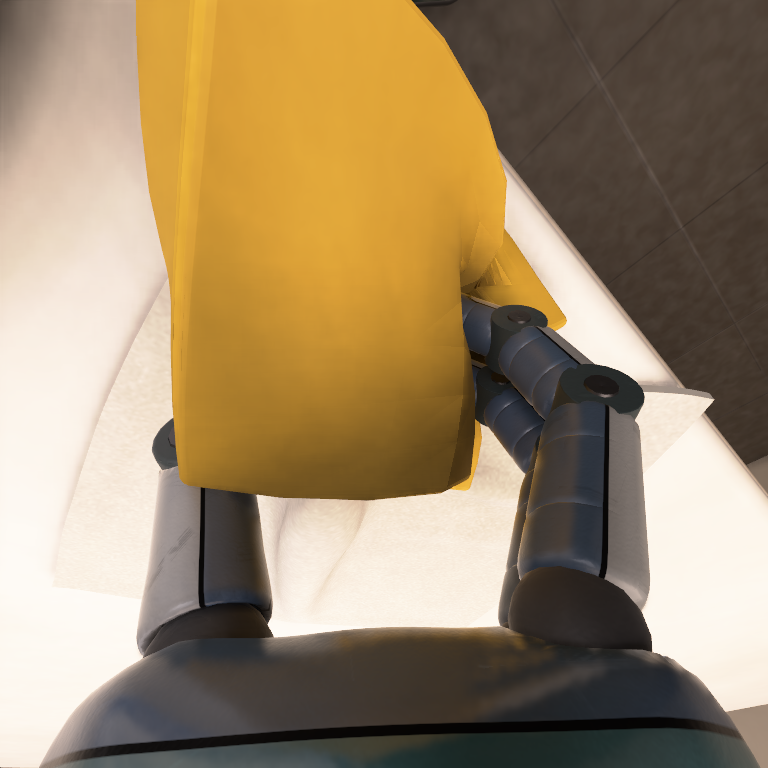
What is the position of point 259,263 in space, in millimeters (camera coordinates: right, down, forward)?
(-16, -15, 48)

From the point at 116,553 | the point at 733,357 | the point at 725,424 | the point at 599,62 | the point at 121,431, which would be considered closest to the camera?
the point at 121,431

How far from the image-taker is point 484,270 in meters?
0.097

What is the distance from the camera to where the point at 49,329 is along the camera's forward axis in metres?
0.125

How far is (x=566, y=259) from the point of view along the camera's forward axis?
12.4 centimetres

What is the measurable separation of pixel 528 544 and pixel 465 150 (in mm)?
68

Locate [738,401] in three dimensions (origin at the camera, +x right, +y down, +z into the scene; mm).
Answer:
(1352, 67, 1449)

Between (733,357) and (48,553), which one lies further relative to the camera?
(733,357)

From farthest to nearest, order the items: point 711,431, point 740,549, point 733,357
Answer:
point 733,357 → point 740,549 → point 711,431

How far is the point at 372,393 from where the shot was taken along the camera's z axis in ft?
0.208

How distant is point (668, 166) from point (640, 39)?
0.281 m

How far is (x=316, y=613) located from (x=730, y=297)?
147.0 centimetres

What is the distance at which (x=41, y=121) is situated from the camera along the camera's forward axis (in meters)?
0.090

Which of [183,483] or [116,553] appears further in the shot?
[116,553]

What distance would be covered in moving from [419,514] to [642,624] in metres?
0.165

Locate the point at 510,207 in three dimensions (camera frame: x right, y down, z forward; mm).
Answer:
(37, -51, 110)

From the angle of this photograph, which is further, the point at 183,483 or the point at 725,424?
the point at 725,424

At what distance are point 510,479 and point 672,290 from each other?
1.274 meters

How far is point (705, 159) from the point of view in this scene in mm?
900

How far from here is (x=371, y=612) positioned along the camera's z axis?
0.290 metres

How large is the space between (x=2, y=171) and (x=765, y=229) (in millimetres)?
1495

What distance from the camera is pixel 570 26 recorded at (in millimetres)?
736

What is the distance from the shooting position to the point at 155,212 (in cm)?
6.0
